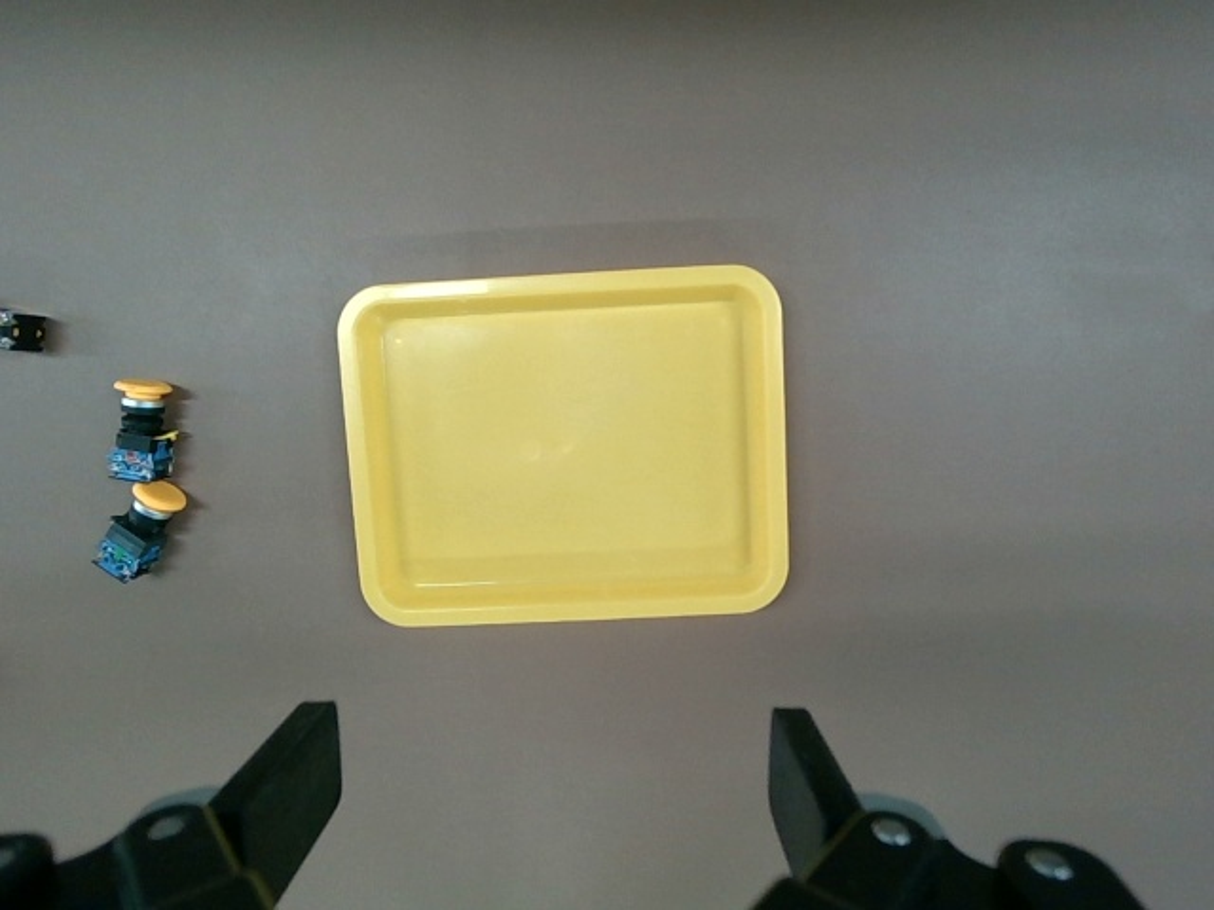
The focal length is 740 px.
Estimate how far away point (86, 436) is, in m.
0.597
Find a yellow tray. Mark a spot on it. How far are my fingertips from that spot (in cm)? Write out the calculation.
Where the fingertips would meet: pixel (563, 725), depth ~ 16.4 cm
Yellow tray: pixel (564, 444), depth ~ 58.6 cm
Ahead = object depth - fingertip depth = 58.6 - 16.4 = 42.2 cm
Right of the fingertips ~ -2.7 cm
Down from the fingertips ~ -7.0 cm
Distance = sqrt(ahead**2 + right**2 + down**2) = sqrt(42.2**2 + (-2.7)**2 + (-7.0)**2) = 42.9 cm
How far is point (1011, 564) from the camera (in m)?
0.585
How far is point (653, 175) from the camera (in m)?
0.560
